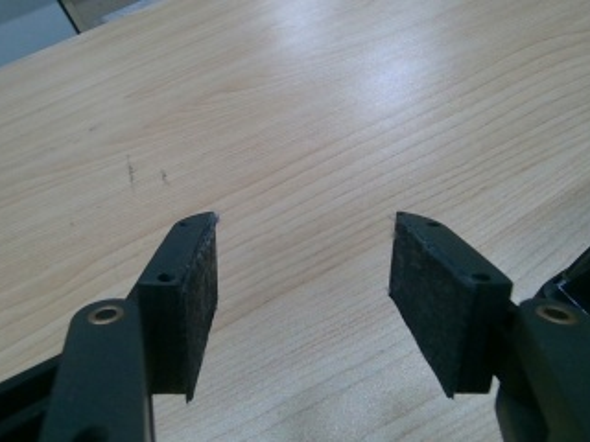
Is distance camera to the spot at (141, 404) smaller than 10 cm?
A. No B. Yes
B.

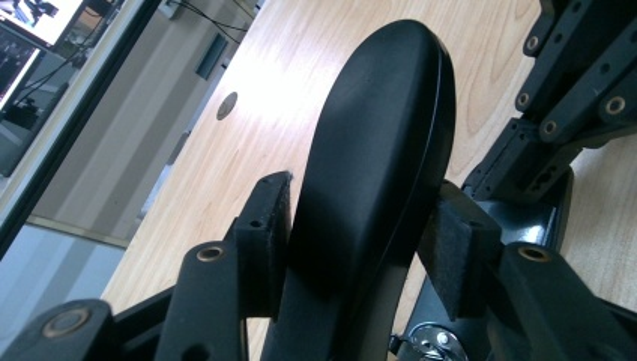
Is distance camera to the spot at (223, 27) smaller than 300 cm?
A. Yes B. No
A.

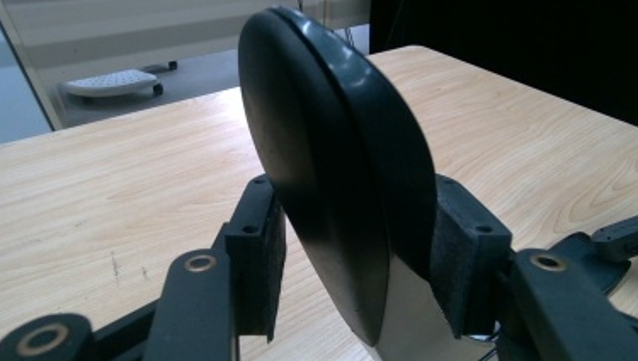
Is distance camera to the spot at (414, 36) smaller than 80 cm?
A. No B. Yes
A.

